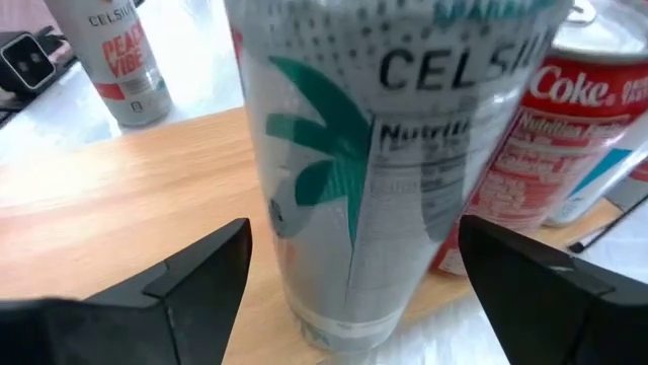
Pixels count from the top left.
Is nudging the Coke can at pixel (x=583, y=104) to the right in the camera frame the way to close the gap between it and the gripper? no
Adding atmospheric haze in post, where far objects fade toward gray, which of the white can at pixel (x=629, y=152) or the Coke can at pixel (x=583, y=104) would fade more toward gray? the white can
